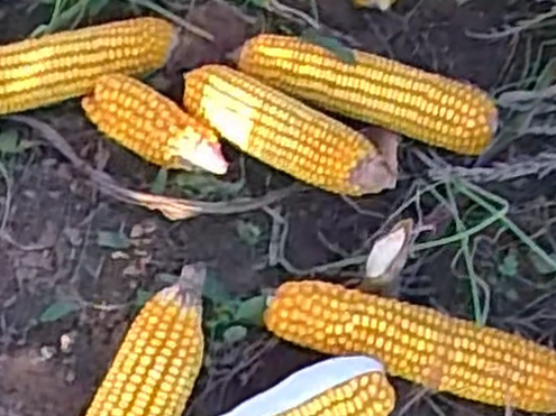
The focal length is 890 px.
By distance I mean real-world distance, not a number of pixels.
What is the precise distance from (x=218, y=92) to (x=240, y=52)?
43 millimetres

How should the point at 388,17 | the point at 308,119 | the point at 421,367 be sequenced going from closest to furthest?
the point at 421,367 → the point at 308,119 → the point at 388,17

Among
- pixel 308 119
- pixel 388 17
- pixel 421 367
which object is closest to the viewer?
pixel 421 367

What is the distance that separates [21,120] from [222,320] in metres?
0.23

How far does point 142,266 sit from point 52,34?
195 mm

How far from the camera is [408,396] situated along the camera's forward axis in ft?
1.90

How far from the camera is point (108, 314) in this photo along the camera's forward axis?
2.001ft

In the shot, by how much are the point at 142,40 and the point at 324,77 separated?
0.482 ft

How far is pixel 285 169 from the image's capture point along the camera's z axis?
647 mm

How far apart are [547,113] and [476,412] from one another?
0.23 m

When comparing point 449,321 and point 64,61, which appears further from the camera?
point 64,61

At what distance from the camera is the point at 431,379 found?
1.875 ft

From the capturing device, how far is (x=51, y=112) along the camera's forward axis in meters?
0.68

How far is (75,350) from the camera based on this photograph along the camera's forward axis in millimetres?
599

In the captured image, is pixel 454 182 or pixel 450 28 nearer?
pixel 454 182

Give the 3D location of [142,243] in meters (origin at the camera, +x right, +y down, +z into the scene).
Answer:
(-0.098, 0.026, 0.641)

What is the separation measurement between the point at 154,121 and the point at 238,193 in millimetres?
81

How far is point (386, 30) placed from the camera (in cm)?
72.6

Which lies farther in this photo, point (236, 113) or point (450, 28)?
point (450, 28)

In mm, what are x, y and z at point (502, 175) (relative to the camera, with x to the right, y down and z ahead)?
(158, -23, 619)

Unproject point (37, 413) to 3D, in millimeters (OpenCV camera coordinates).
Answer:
(-154, 132, 572)

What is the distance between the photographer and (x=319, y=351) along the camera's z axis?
0.57 metres

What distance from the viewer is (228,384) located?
58.6 cm
